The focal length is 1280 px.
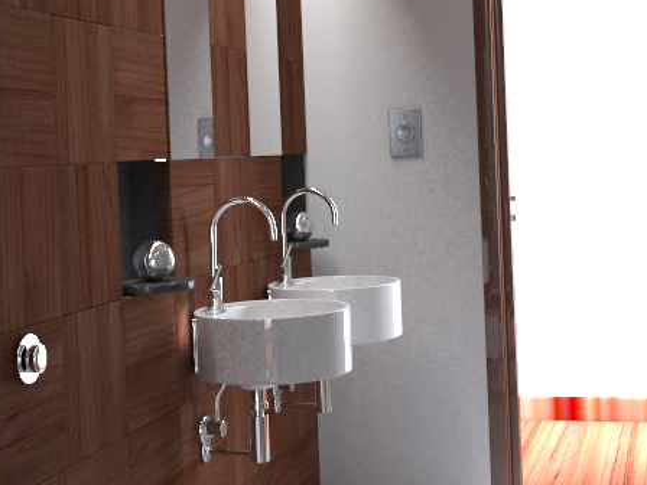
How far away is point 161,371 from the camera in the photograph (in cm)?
198

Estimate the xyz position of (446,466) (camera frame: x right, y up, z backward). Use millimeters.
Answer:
(179, -323, -1874)

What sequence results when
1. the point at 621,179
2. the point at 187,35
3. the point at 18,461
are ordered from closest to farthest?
the point at 621,179, the point at 187,35, the point at 18,461

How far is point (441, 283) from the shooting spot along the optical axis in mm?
1854

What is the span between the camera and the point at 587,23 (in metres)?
1.77

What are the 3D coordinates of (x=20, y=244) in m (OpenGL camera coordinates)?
(-0.48, 0.00, -2.03)

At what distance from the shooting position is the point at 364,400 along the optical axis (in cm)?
190

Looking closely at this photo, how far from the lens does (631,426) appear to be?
5.90 ft

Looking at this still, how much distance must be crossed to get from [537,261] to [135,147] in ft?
2.09

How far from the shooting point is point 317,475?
1.93 metres

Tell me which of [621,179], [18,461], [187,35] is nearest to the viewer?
[621,179]

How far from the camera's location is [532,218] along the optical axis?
1812mm

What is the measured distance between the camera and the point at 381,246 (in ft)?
6.15

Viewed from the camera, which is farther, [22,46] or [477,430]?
[22,46]

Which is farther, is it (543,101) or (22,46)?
(22,46)

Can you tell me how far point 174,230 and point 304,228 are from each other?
0.68 ft

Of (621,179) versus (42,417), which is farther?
(42,417)

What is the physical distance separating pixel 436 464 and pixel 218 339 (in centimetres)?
37

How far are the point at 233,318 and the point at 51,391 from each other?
329 millimetres

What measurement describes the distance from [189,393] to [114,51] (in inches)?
21.2

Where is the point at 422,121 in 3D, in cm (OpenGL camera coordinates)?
(14, 17, -184)

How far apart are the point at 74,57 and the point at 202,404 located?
57 centimetres

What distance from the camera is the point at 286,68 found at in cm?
189
